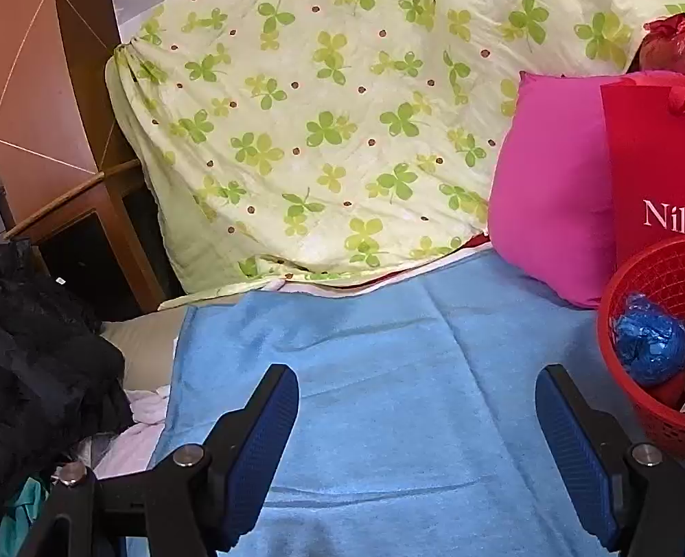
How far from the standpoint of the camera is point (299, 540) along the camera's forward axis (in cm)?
40.0

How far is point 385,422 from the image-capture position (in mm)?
521

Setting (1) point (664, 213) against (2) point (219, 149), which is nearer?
(1) point (664, 213)

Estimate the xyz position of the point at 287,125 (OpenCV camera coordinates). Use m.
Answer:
(-0.155, -0.399, 1.056)

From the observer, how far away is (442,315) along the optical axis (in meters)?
0.69

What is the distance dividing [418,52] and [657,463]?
3.625ft

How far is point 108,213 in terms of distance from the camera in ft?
3.23

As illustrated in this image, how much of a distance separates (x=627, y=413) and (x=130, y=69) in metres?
1.37

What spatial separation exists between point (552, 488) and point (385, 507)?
6.92 inches

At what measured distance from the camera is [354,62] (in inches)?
39.37

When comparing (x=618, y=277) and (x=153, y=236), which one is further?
(x=153, y=236)

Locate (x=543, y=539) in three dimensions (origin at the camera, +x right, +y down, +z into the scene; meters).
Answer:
(0.169, 0.241, 0.295)

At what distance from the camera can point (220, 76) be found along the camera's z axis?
1.03m

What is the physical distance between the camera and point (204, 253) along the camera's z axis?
1195mm

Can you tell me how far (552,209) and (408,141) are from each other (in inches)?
22.31

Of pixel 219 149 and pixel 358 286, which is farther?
pixel 219 149

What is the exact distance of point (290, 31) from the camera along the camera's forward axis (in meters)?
0.98

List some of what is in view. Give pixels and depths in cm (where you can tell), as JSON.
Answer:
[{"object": "clover-print quilt", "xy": [381, 66], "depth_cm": 99.7}, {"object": "red mesh basket", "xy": [683, 433]}, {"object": "blue cloth", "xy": [401, 334], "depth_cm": 68.5}, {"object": "pink cushion", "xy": [546, 203], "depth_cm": 56.6}]
